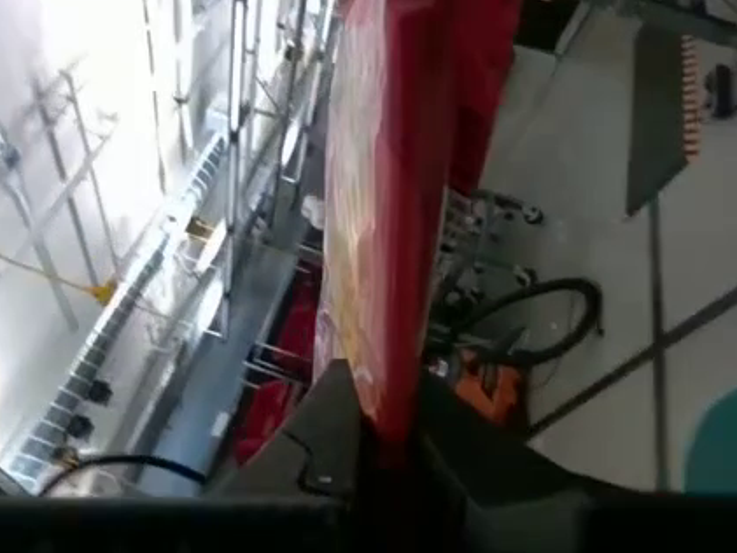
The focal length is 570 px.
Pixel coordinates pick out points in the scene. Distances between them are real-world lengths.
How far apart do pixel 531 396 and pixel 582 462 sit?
727mm

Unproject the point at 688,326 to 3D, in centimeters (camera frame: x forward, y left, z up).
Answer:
(206.0, -108.7, -17.3)

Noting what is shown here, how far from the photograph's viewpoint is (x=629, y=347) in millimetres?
2366

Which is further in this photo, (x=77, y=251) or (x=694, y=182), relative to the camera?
(x=77, y=251)

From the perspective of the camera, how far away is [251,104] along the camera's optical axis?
16.735 feet

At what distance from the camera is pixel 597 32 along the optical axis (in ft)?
14.083

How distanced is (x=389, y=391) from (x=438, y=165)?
0.101ft

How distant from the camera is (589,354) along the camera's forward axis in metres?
2.658

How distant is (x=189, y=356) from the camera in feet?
16.154

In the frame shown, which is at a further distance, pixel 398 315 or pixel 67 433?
pixel 67 433

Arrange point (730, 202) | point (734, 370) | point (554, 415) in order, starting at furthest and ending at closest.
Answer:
1. point (554, 415)
2. point (730, 202)
3. point (734, 370)

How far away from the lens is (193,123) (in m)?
4.995

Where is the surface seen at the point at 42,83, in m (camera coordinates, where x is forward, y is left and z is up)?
(3.172, 1.941, 1.155)

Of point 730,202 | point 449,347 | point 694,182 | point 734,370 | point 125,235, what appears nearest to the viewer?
point 734,370

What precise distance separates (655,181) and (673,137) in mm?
205

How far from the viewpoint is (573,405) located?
2619mm

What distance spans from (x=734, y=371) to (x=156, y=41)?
161.20 inches

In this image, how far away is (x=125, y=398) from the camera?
4.573 m

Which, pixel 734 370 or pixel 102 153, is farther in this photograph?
pixel 102 153

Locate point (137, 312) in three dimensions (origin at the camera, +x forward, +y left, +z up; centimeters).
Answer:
(466.5, 199.0, -30.9)

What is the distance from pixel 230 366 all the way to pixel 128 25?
110.26 inches

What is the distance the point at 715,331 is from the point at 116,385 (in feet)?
13.983

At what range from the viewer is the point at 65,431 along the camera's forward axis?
4079 mm
